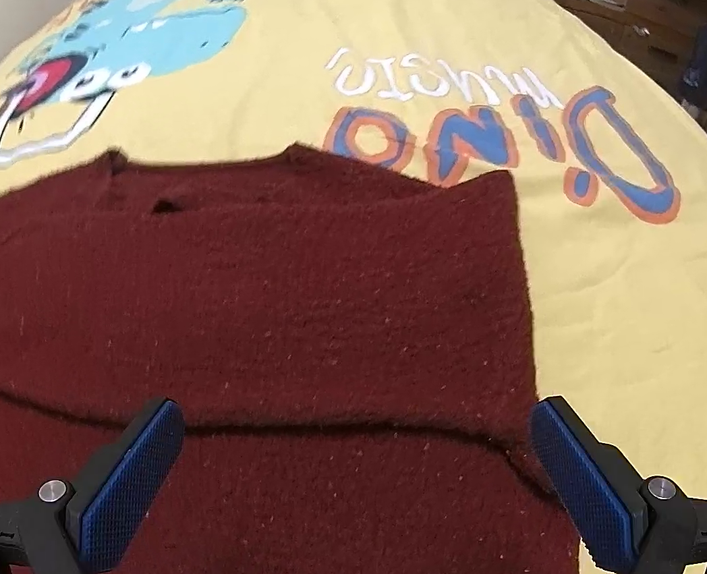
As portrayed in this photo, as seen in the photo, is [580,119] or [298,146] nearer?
[298,146]

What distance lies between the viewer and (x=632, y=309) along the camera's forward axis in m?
0.25

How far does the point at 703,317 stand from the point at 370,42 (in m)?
0.50

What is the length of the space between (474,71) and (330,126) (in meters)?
0.23

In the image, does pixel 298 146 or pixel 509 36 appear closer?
pixel 298 146

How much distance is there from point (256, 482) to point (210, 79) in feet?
1.43

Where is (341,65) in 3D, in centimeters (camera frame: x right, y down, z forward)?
(-1.6, -26.0, 44.0)

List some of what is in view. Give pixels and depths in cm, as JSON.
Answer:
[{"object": "yellow bedspread", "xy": [639, 289], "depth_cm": 26.0}, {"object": "maroon sweater", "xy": [248, 328], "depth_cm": 23.0}]

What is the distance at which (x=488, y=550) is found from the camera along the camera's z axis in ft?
0.55

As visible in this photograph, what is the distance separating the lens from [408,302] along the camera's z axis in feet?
0.78

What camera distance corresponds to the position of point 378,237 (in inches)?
10.27

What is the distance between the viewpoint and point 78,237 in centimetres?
26.2

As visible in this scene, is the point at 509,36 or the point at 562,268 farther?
the point at 509,36

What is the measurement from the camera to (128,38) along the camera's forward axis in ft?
1.86

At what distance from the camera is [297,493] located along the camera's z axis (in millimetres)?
189

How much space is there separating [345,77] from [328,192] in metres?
0.20

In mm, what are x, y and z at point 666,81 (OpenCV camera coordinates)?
(1386, -908, 1287)

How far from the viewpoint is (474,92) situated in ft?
1.35
